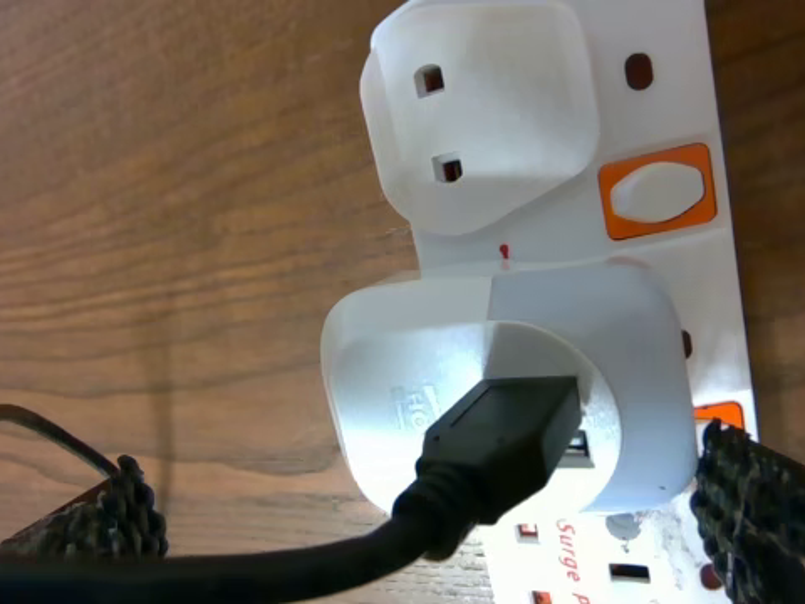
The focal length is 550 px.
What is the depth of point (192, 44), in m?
0.166
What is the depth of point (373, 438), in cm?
10.5
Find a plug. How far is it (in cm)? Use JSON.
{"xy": [477, 91], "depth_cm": 10.9}
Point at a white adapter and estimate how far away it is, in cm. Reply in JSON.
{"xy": [540, 111], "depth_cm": 10.5}
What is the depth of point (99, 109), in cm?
18.7
